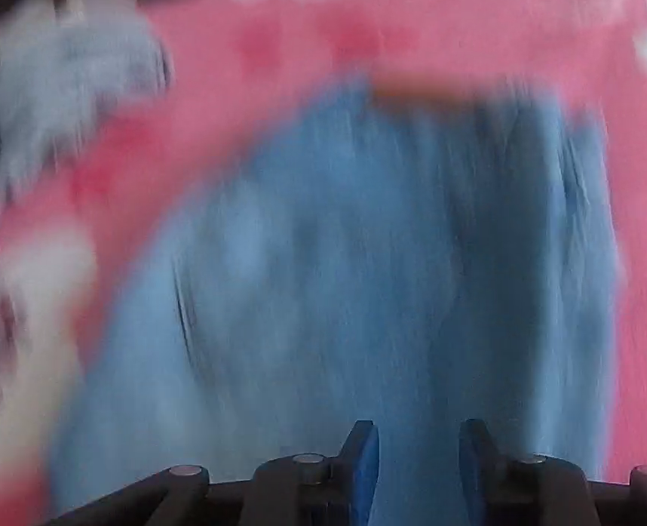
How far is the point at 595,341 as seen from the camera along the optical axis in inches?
7.30

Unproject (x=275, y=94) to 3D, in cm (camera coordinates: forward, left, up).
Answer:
(41.5, 3.9, 12.7)

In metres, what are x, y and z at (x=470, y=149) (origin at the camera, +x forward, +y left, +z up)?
(0.260, -0.069, 0.055)

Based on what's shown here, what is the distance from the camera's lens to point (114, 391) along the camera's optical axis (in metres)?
0.22

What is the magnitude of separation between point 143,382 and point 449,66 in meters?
0.30

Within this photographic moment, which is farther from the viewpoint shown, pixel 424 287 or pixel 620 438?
pixel 424 287

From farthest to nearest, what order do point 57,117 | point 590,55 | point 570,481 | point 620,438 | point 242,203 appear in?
point 57,117 → point 590,55 → point 242,203 → point 620,438 → point 570,481

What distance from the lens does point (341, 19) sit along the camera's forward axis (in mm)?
480

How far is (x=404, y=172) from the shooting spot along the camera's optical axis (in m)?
0.26

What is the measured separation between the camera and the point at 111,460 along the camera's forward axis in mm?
206

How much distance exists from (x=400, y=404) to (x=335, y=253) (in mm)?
74

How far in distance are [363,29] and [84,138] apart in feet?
0.84

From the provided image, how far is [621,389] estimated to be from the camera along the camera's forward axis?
19.3 cm

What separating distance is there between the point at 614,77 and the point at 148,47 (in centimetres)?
37.9

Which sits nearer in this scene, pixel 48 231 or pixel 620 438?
pixel 620 438

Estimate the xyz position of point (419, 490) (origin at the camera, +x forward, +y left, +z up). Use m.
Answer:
(0.169, -0.029, -0.073)

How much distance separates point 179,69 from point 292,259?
13.01 inches

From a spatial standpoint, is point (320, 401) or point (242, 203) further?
point (242, 203)

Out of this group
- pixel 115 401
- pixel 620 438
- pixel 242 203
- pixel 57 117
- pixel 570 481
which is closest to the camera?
pixel 570 481

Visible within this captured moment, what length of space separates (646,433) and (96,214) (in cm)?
35.2

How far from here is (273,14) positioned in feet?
1.74

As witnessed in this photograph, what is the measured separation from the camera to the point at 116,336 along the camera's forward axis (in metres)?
0.23

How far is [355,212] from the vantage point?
25.3 cm
